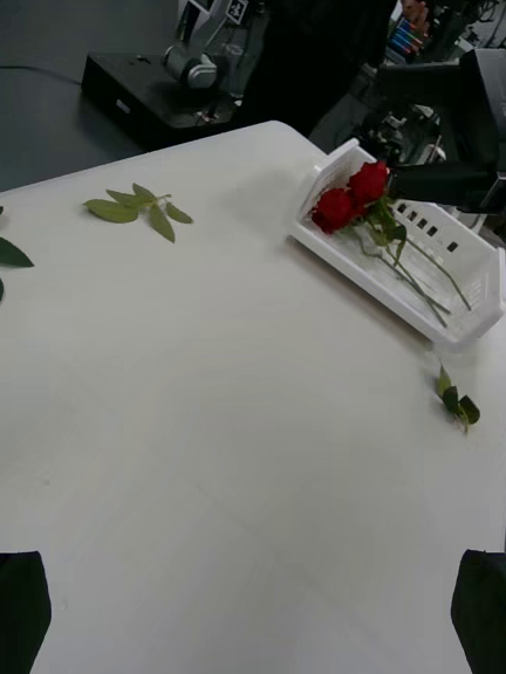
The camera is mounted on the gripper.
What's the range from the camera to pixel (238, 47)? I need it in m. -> I'd say 2.8 m.
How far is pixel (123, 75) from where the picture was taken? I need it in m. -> Close to 2.2 m.
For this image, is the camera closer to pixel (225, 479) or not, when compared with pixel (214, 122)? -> Yep.
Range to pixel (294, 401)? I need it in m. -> About 0.5 m.
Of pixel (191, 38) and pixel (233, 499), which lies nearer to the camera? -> Should be pixel (233, 499).
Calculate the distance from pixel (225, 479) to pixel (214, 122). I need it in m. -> roughly 2.2 m
